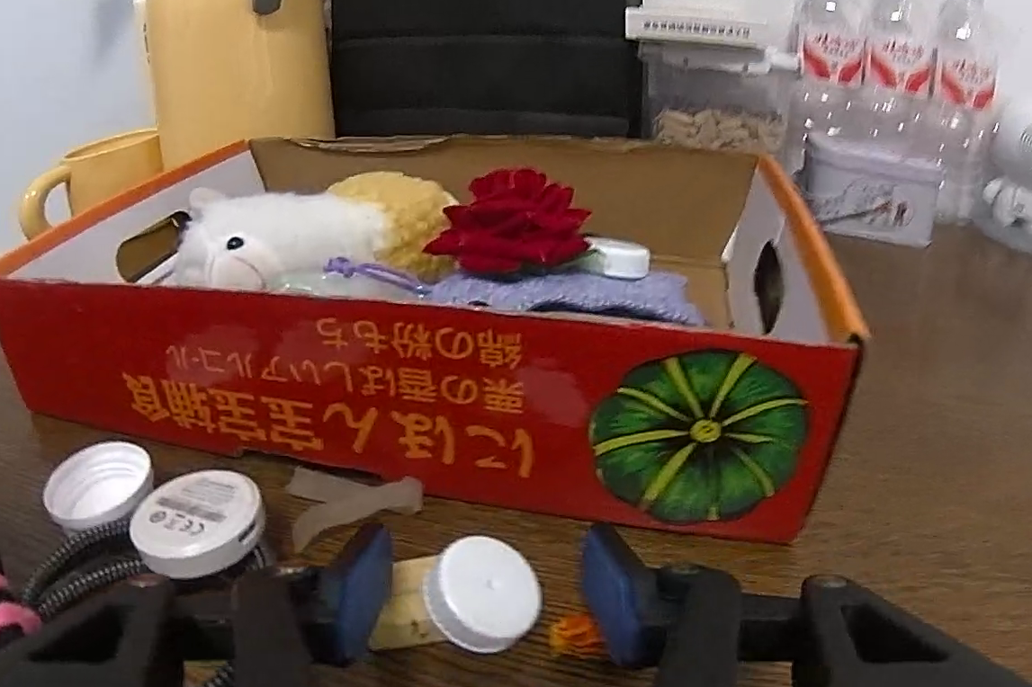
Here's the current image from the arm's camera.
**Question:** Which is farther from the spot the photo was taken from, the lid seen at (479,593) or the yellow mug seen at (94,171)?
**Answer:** the yellow mug

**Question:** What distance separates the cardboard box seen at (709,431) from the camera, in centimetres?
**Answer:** 17.0 cm

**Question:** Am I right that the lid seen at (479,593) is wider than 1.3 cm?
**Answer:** yes

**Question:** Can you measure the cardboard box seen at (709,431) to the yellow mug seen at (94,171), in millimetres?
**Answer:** 489 mm

